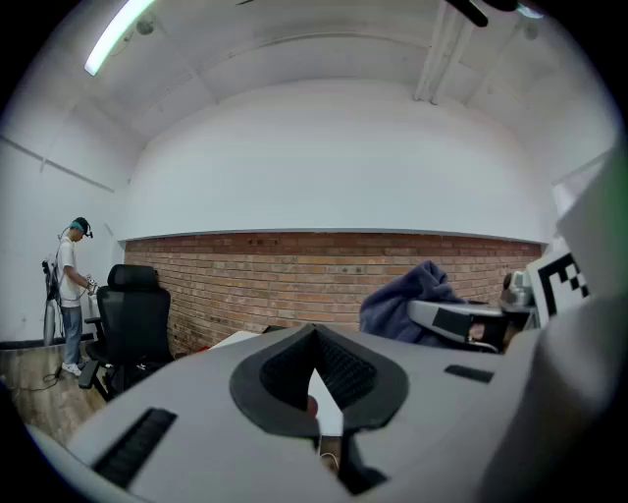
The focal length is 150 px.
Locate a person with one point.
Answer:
(70, 294)

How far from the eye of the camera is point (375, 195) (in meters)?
0.79

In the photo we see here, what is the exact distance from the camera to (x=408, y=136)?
32.03 inches

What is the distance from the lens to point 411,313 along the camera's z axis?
13.7cm

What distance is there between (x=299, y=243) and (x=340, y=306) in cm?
47.7

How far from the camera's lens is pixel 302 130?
915 mm

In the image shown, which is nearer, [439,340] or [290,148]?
[439,340]

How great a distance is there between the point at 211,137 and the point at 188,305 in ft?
5.14

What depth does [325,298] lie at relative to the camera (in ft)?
2.92

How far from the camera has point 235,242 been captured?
3.358 feet

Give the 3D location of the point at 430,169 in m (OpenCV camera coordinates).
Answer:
(0.785, -0.548, 0.769)

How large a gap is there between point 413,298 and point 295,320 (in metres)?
0.87

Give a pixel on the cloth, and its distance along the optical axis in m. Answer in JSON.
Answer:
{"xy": [402, 302], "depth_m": 0.149}

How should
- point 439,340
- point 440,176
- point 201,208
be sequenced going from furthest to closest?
point 201,208
point 440,176
point 439,340

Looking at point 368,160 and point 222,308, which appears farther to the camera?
point 222,308

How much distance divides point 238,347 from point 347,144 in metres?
1.13

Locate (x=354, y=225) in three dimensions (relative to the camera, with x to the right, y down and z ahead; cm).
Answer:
(22.6, -13.9, 78.8)

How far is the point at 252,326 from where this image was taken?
3.003 feet

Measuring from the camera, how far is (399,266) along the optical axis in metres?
0.87
